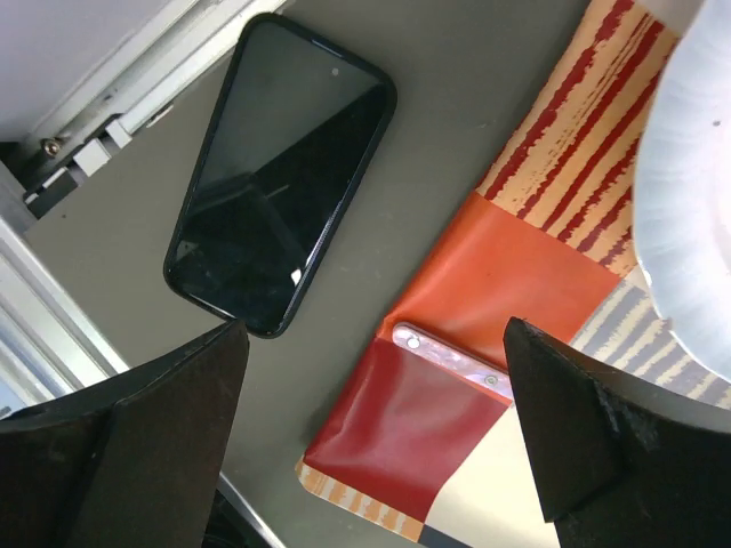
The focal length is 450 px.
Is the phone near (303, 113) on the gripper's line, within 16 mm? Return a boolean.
false
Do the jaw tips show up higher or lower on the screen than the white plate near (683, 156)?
In the picture, the jaw tips appear lower than the white plate near (683, 156).
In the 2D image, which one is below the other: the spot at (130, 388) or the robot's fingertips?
In the 2D image, the spot at (130, 388) is below the robot's fingertips.
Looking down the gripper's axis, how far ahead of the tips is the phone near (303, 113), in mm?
104 mm from the fingertips.
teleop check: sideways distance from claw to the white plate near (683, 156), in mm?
Something like 110 mm to the right.
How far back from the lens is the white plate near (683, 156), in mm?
Roughly 158 mm from the viewpoint.
